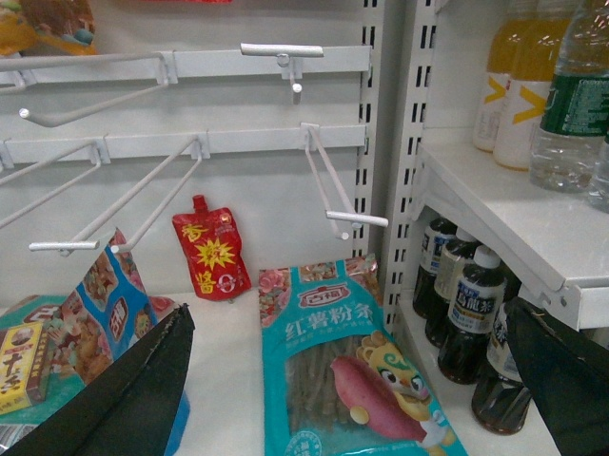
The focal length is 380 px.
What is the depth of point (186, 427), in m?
0.433
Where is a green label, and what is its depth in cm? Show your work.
Pixel: (578, 100)
Edge pixels: (574, 134), (577, 76)
Apparent span = sqrt((577 - 574)**2 + (134 - 76)**2) = 58 px
True span ~ 5.4 cm
Distance from the camera = focal length * true span / apparent span = 380 * 5.4 / 58 = 35.4 cm
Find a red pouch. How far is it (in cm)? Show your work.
Pixel: (207, 235)
Edge pixels: (185, 256), (239, 238)
Apparent span = sqrt((239 - 185)**2 + (256 - 238)**2) = 57 px
True span ~ 8.9 cm
Distance from the camera = focal length * true span / apparent span = 380 * 8.9 / 57 = 59.3 cm
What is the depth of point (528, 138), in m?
0.430
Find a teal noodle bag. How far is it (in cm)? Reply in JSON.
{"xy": [343, 393], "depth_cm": 41.7}
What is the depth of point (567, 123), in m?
0.367
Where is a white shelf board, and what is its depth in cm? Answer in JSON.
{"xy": [519, 216], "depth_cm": 35.5}
